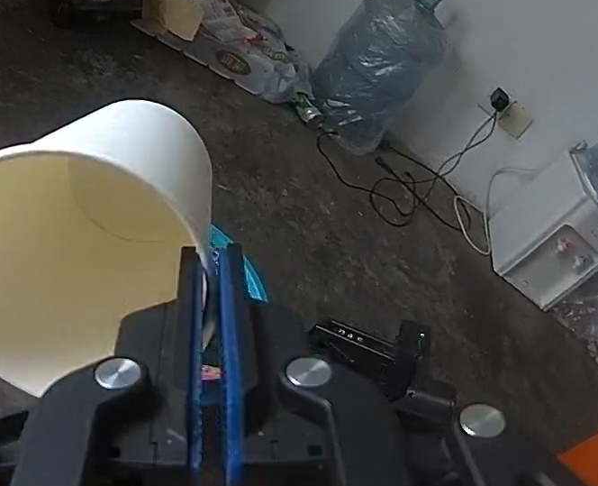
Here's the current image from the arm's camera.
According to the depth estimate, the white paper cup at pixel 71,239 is 15 cm from the camera.
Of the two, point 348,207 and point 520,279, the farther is point 520,279.
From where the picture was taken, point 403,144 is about 170 cm away.
